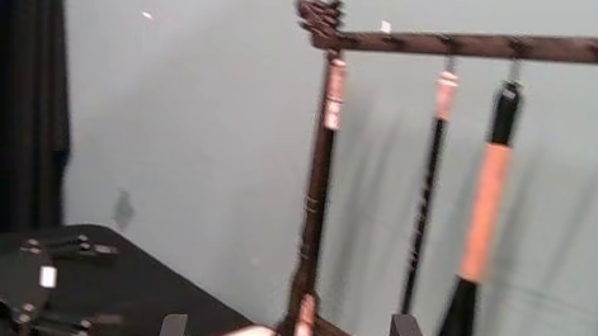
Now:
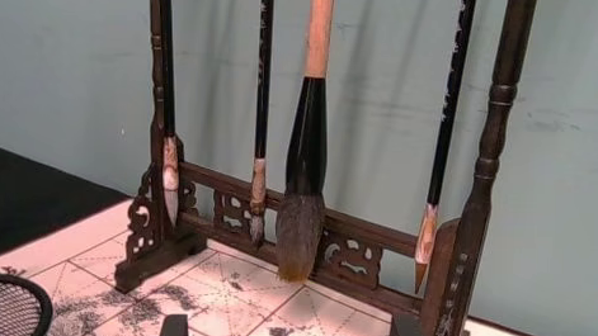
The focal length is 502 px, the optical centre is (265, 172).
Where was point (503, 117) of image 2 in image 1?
out of view
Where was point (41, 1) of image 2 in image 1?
[203, 132]
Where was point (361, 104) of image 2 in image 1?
[506, 287]
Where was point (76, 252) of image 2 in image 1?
out of view
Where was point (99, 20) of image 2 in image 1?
[252, 157]
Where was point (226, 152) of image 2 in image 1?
[355, 303]
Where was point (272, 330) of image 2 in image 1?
out of view
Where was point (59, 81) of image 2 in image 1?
[205, 202]
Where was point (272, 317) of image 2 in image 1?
out of view
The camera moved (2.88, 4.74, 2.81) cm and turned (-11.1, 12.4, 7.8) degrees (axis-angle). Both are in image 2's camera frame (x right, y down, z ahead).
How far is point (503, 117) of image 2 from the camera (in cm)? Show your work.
Same point in image 1: out of view, so can't triangulate
Depth by eye ≈ 25.5 cm
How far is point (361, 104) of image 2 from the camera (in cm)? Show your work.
Same point in image 1: (506, 287)
Lens distortion: small
Without the rotation = (506, 287) rotated by (11.1, -12.4, -7.8) degrees = (386, 160)
Shift in y = 160 - 104 = 56 px
Pixels from centre = 160 - 172 = -12 px
Depth = (focal length × move down - pixels from centre × move ahead) / shift = (502 × 4.74 - (-12) × 2.81) / 56 = (2379.48 - (-33.72)) / 56 = 2413.2 / 56 = 43.1 cm
